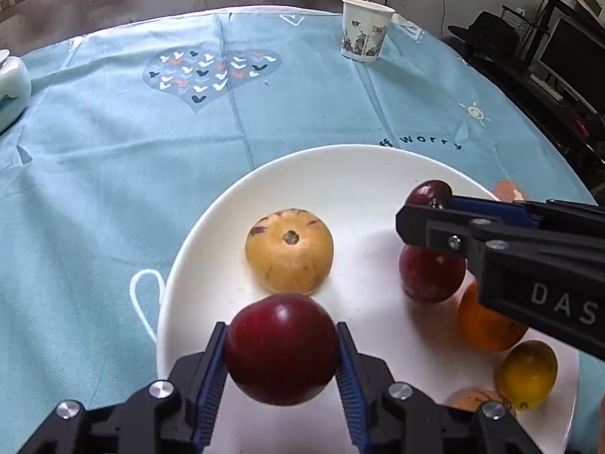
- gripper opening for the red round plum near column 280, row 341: 4 cm
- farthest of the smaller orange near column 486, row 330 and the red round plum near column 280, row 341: The smaller orange
